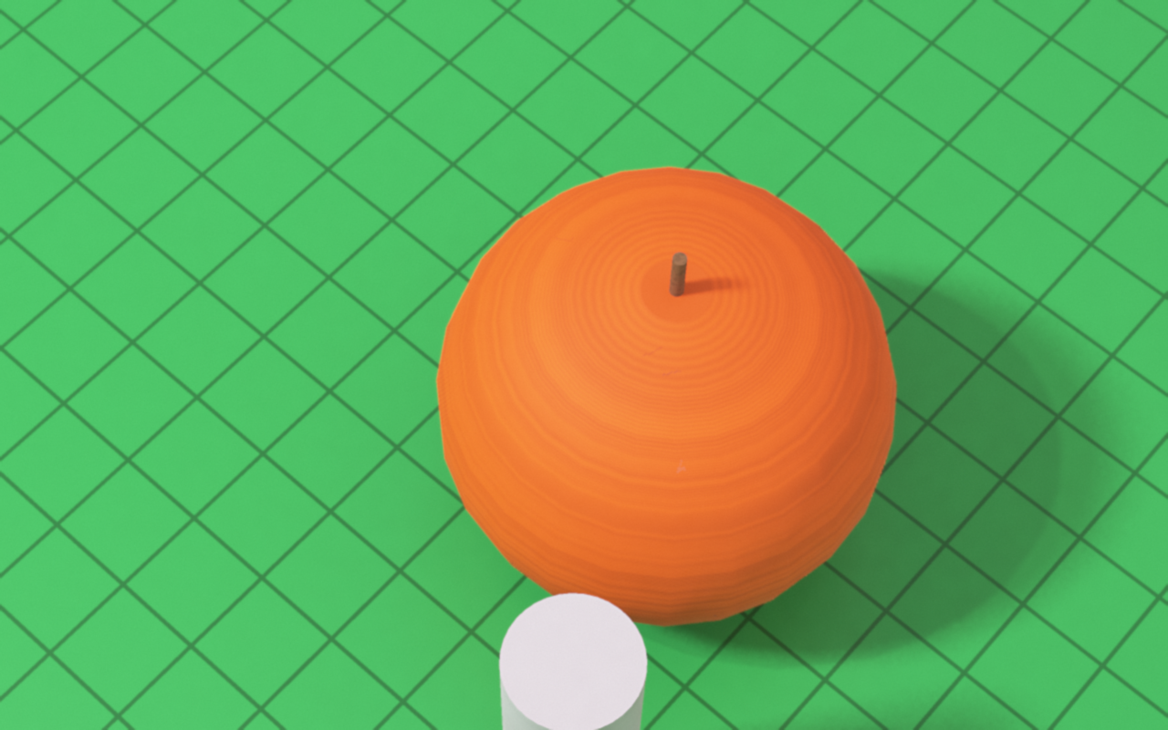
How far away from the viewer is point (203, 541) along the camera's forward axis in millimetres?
429

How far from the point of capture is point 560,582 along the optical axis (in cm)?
38.6

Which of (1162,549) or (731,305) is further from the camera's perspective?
(1162,549)

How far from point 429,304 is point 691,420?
0.105 metres

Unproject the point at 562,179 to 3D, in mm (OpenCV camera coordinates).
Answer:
(-4, -39, 469)

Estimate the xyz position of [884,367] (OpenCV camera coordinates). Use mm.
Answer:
(52, 0, 387)

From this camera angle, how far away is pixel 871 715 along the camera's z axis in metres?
0.414

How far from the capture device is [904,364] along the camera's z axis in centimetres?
44.9

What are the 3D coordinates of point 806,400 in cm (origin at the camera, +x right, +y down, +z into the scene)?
(3.6, 0.6, 36.9)

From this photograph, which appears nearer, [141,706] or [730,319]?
[730,319]

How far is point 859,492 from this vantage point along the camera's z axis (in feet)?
1.262

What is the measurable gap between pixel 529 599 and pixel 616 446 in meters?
0.069

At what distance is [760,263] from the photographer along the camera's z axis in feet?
1.229

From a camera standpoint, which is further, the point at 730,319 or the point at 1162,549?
the point at 1162,549

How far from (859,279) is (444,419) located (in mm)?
76

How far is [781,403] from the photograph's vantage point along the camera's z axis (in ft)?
1.204

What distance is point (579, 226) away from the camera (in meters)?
0.381

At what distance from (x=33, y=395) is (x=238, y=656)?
7.0 cm

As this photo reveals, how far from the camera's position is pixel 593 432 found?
1.198 feet

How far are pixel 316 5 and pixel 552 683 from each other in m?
0.207
